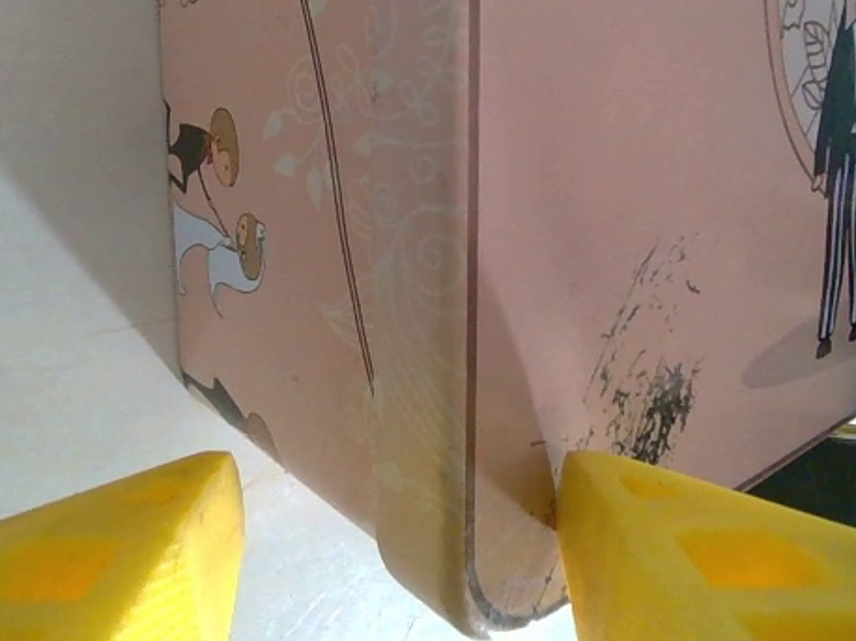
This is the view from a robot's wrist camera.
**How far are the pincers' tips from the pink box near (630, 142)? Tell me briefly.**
It's 52 millimeters.

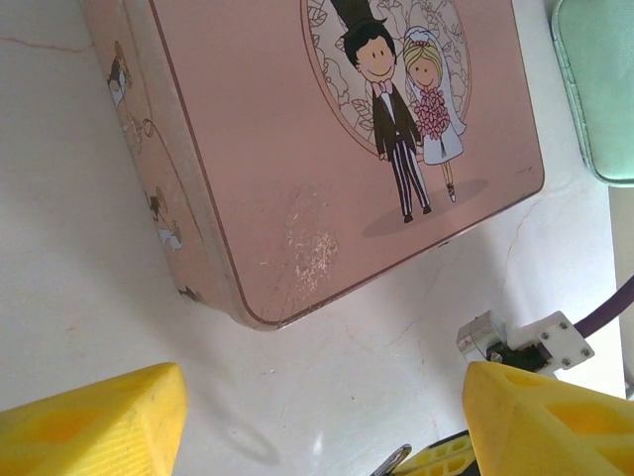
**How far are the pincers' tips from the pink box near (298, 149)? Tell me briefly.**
It's 94 millimeters.

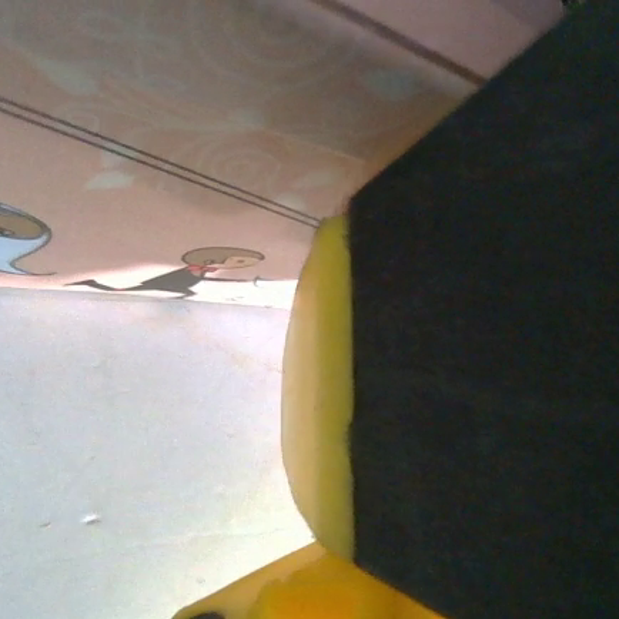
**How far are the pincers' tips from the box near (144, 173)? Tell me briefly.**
It's 68 millimeters.

